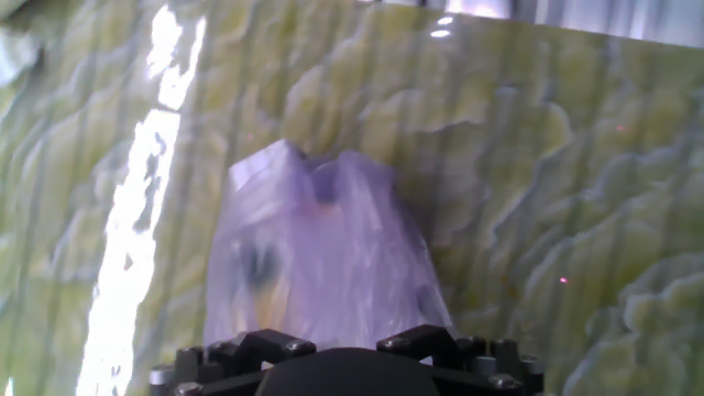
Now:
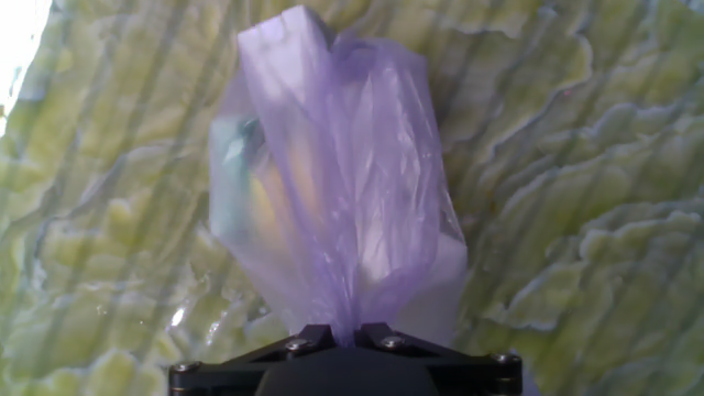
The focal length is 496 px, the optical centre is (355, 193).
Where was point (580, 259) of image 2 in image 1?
[628, 331]
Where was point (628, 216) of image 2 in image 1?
[671, 271]
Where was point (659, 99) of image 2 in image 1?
[659, 140]
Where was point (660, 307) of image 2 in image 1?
out of view
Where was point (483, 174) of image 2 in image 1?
[491, 259]
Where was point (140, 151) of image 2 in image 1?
[176, 302]
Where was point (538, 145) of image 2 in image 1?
[540, 218]
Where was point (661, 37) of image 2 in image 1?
[640, 80]
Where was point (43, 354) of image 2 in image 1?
out of view
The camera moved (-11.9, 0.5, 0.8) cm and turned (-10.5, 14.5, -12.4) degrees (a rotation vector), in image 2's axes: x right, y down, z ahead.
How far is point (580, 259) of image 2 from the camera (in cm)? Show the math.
Match in image 1: (628, 331)
Lens distortion: small
With the camera's turn undone = (628, 331) rotated by (10.5, -14.5, 12.4) degrees = (454, 265)
Disparity in x = 454 - 580 = -126 px
Pixels from centre = 454 - 355 = 99 px
Depth = (focal length * move right - pixels from centre * move ahead) / disparity = (496 * (-11.9) - 99 * 0.8) / (-126) = (-5902.4 - 79.2) / (-126) = -5981.6 / (-126) = 47.5 cm
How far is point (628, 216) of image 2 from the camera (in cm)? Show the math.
Match in image 1: (671, 271)
Lens distortion: small
With the camera's turn undone = (671, 271) rotated by (10.5, -14.5, 12.4) degrees = (501, 221)
Disparity in x = 501 - 628 = -127 px
Pixels from centre = 501 - 355 = 146 px
Depth = (focal length * move right - pixels from centre * move ahead) / disparity = (496 * (-11.9) - 146 * 0.8) / (-127) = (-5902.4 - 116.8) / (-127) = -6019.2 / (-127) = 47.4 cm
